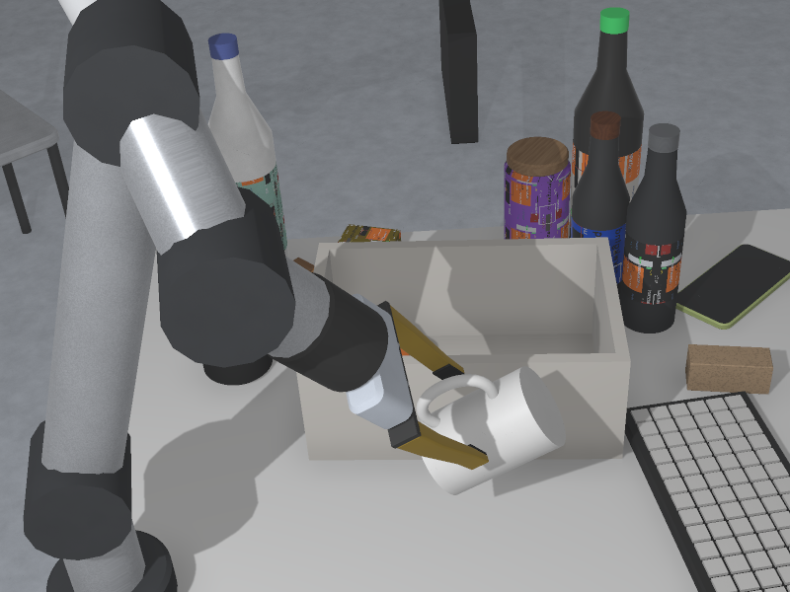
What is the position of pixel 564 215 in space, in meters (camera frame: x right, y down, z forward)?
(0.196, -0.093, 1.289)

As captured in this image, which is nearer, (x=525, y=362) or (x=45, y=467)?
(x=45, y=467)

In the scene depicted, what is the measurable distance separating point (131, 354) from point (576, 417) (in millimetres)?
435

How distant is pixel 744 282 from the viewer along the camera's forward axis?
1.258 meters

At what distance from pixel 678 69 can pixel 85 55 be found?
11.422ft

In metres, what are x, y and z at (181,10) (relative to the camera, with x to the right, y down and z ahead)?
(-0.876, -1.172, 4.568)

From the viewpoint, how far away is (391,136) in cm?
358.7

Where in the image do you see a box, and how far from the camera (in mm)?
(729, 369), 1106 mm

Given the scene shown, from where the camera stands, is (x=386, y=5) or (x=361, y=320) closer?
(x=361, y=320)

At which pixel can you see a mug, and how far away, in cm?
(493,424), 90.6 cm

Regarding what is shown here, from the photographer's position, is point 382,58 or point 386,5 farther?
point 386,5

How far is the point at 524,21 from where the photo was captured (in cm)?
427.4

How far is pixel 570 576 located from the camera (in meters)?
0.949

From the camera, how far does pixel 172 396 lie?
117.0cm

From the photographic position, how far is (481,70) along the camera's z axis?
394.4 centimetres

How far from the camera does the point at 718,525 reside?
96.4 cm

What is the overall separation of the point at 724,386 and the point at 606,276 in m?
0.167

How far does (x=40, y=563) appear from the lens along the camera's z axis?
2.226 meters

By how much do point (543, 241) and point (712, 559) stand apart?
36.9cm
